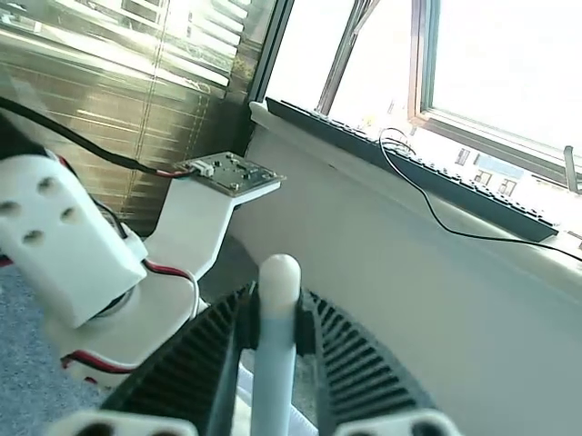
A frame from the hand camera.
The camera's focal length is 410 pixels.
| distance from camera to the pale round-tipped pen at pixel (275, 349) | 0.122 m |
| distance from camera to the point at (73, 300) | 0.136 m |
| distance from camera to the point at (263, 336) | 0.122 m |
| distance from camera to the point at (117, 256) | 0.141 m |
